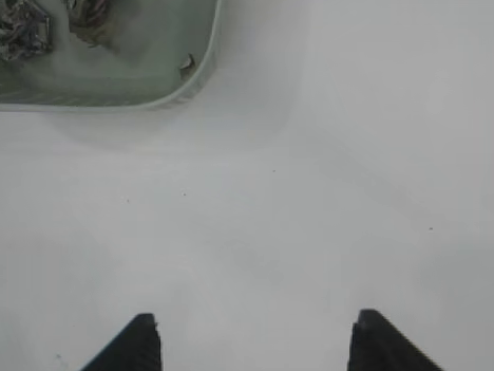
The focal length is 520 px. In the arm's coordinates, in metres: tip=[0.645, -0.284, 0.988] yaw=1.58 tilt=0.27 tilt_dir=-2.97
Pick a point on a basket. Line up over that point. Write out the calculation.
Basket: pixel (169, 20)
Spot straight below the gripper: (260, 207)
Gap right in the image ≈ -0.053 m
Gap up in the image ≈ 0.108 m
Image right, in the arm's axes = (cos(yaw), sin(yaw)) = (cos(1.58), sin(1.58)) = (-0.009, 1.000)
Image up, in the arm's axes = (-sin(yaw), cos(yaw)) = (-1.000, -0.009)
Move = gap right * image right + gap up * image up = -0.053 * (-0.009, 1.000) + 0.108 * (-1.000, -0.009) = (-0.108, -0.054) m
Goal = tip + move = (0.645, -0.284) + (-0.108, -0.054) = (0.537, -0.338) m
Distance to move = sqrt((-0.108)^2 + (-0.054)^2) = 0.121 m
Lined up already (within 0.02 m)? 0.121 >= 0.02, so no
